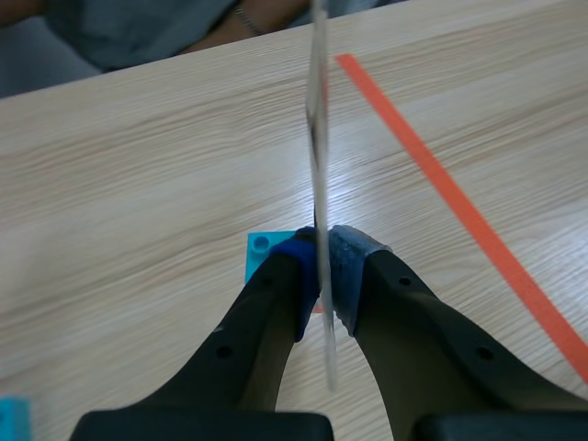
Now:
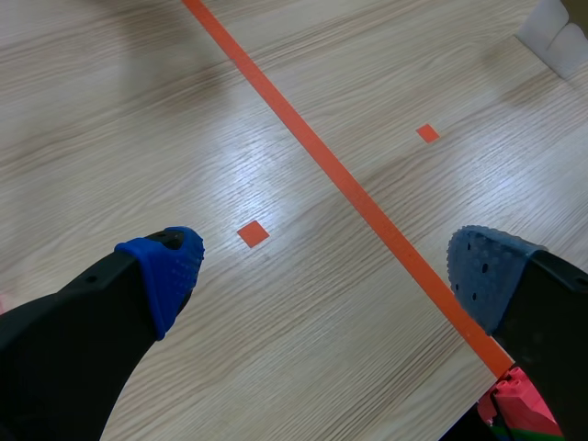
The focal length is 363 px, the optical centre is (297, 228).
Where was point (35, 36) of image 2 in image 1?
[189, 105]
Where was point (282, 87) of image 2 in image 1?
[473, 193]
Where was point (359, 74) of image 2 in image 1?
[569, 182]
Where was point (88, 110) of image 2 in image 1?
[242, 202]
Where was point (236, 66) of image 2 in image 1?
[414, 159]
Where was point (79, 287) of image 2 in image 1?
on the gripper
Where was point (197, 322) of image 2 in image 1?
out of view
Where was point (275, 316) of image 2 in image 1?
out of view
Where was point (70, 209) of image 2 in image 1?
hidden
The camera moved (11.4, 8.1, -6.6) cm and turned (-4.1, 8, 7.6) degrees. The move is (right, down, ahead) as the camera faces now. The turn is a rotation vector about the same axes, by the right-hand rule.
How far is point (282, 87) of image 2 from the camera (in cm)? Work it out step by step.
Same point in image 1: (473, 193)
Lens distortion: small
Corrected for the turn = (473, 193) rotated by (4.1, -8, -7.6) degrees = (408, 150)
Disparity in x = 408 − 282 = 126 px
Pixels from centre = 408 − 297 = 111 px
Depth = (focal length × move right − pixels from centre × move ahead) / disparity = (363 × 11.4 − 111 × (-6.6)) / 126 = (4138.2 − (-732.6)) / 126 = 4870.8 / 126 = 38.7 cm
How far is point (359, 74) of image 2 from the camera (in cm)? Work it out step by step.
Same point in image 1: (569, 182)
Lens distortion: small
Corrected for the turn = (569, 182) rotated by (4.1, -8, -7.6) degrees = (491, 130)
Disparity in x = 491 − 359 = 132 px
Pixels from centre = 491 − 297 = 194 px
Depth = (focal length × move right − pixels from centre × move ahead) / disparity = (363 × 11.4 − 194 × (-6.6)) / 132 = (4138.2 − (-1280.4)) / 132 = 5418.6 / 132 = 41.1 cm
